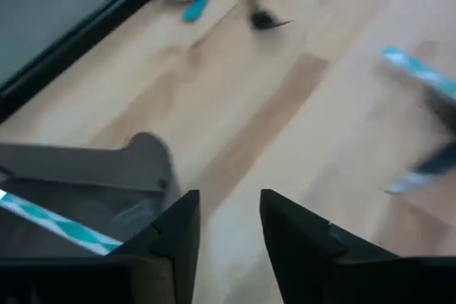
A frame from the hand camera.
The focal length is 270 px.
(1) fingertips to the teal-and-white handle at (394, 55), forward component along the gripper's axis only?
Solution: The teal-and-white handle at (394, 55) is 14.8 cm ahead.
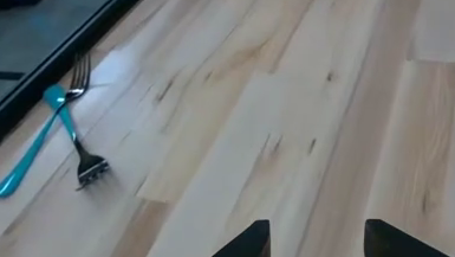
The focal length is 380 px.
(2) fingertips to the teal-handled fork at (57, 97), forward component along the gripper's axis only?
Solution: The teal-handled fork at (57, 97) is 29.9 cm ahead.
